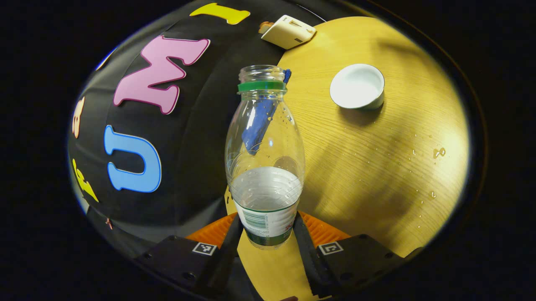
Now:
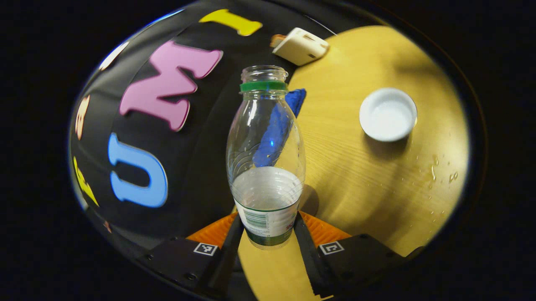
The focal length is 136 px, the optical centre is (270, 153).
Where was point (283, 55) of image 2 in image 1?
[270, 40]
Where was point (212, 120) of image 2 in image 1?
[201, 102]
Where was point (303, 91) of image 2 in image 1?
[288, 71]
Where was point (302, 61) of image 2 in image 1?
[289, 45]
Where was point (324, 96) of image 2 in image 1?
[308, 76]
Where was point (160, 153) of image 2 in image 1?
[153, 138]
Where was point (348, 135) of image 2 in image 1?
[328, 109]
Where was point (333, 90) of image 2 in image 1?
[316, 70]
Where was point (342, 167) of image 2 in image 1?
[322, 138]
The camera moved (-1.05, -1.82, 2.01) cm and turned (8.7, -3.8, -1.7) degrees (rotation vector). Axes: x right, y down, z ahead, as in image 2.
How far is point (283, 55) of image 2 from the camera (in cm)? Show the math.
In image 1: (270, 40)
Lens distortion: too large to triangulate
Estimated depth ≈ 42.5 cm
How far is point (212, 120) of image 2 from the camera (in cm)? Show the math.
In image 1: (201, 102)
Lens distortion: too large to triangulate
Estimated depth ≈ 44.6 cm
